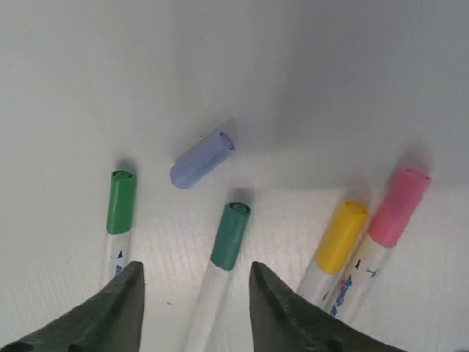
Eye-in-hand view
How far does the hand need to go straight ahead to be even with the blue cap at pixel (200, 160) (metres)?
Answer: That'd be 0.05 m.
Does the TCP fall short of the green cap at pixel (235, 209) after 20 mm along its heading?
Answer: Yes.
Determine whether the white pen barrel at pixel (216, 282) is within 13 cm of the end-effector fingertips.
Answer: Yes.
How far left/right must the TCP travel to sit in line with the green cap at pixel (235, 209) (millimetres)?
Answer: 16 mm to the right or so.
